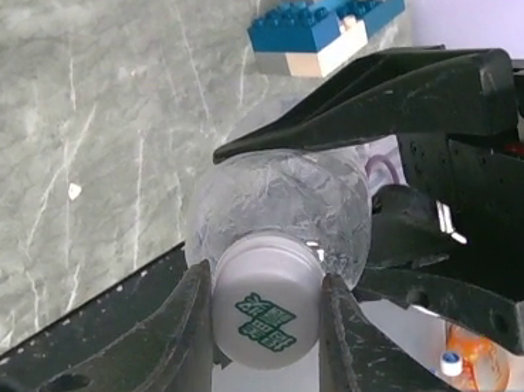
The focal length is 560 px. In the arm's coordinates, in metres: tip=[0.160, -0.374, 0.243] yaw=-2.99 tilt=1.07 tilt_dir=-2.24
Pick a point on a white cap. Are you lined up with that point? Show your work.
White cap: at (267, 280)
Going straight down, the gripper lands at: (274, 275)
Error right in the picture ≈ -0.014 m
Error up in the picture ≈ 0.004 m
Picture right, in the arm's axes = (cos(yaw), sin(yaw)) = (cos(-2.99), sin(-2.99)) = (-0.989, -0.151)
Picture up, in the arm's axes = (-sin(yaw), cos(yaw)) = (0.151, -0.989)
Move = error right × picture right + error up × picture up = -0.014 × (-0.989, -0.151) + 0.004 × (0.151, -0.989) = (0.014, -0.002) m
Target = tip + move = (0.160, -0.374) + (0.014, -0.002) = (0.174, -0.376) m
Length of the move = √(0.014² + (-0.002)²) = 0.014 m
Lined up (within 0.02 m)? 0.014 < 0.02, so yes
